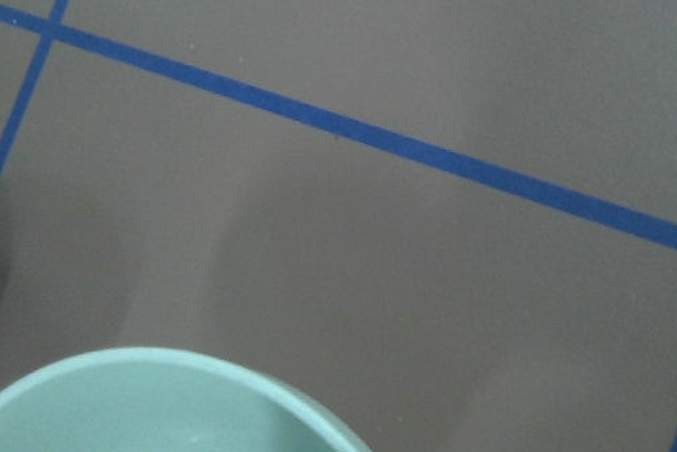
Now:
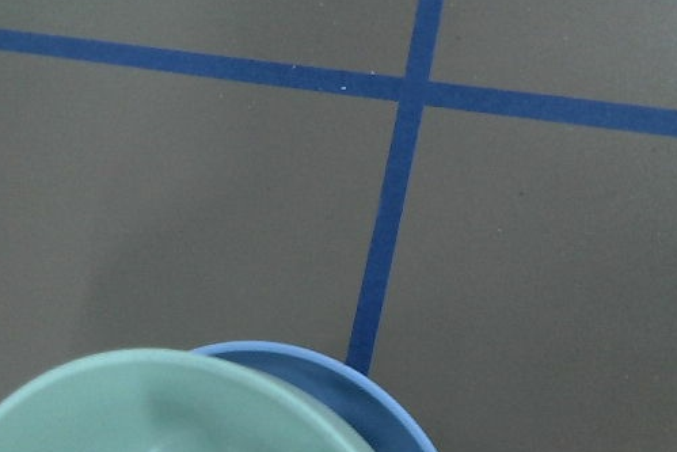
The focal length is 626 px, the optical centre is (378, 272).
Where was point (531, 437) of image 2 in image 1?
[57, 264]
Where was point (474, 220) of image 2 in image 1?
[60, 122]
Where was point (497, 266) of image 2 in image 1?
[65, 153]
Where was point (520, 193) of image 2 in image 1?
[88, 108]
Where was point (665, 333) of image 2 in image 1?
[142, 209]
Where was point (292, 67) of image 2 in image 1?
out of view
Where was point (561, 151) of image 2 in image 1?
[116, 84]
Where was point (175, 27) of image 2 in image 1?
out of view
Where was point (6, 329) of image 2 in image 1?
out of view
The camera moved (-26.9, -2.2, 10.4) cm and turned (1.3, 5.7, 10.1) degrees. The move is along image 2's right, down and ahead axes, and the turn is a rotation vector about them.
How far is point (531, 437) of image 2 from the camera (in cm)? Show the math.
In image 1: (57, 264)
Lens distortion: small
Without the rotation = (57, 264) rotated by (-1.3, -5.7, -10.1) degrees = (-21, 344)
Parallax in x = -21 − 531 = -552 px
Pixels from centre = -21 − 378 = -399 px
Depth = (focal length × move right − pixels from centre × move ahead) / parallax = (626 × (-26.9) − (-399) × 10.4) / (-552) = (-16839.4 − (-4149.6)) / (-552) = -12689.8 / (-552) = 23.0 cm
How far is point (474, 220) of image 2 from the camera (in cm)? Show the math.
In image 1: (60, 122)
Lens distortion: small
Without the rotation = (60, 122) rotated by (-1.3, -5.7, -10.1) degrees = (-43, 195)
Parallax in x = -43 − 474 = -517 px
Pixels from centre = -43 − 378 = -421 px
Depth = (focal length × move right − pixels from centre × move ahead) / parallax = (626 × (-26.9) − (-421) × 10.4) / (-517) = (-16839.4 − (-4378.4)) / (-517) = -12461 / (-517) = 24.1 cm
